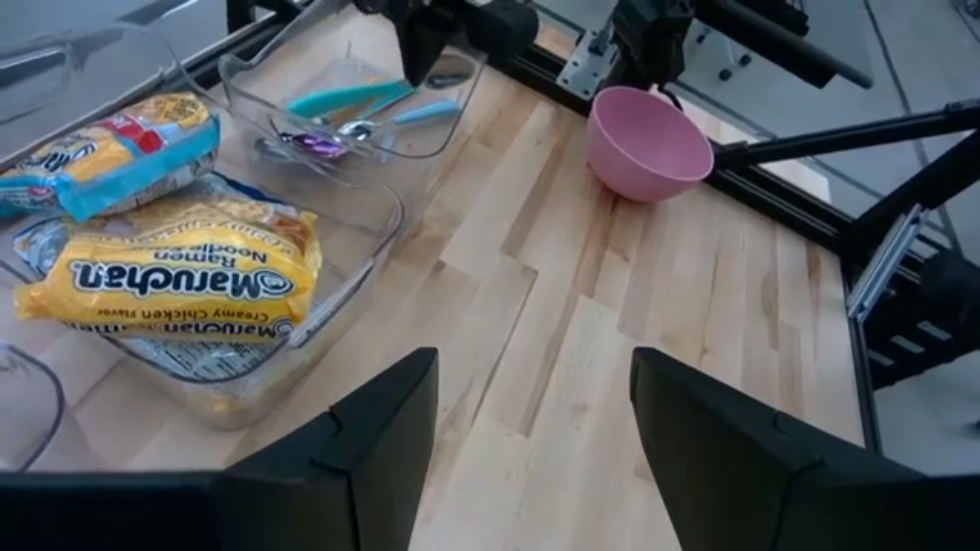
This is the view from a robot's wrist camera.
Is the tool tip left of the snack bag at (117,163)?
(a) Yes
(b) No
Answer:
b
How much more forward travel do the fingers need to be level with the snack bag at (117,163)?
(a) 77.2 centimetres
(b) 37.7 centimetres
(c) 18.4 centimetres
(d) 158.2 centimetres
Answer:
c
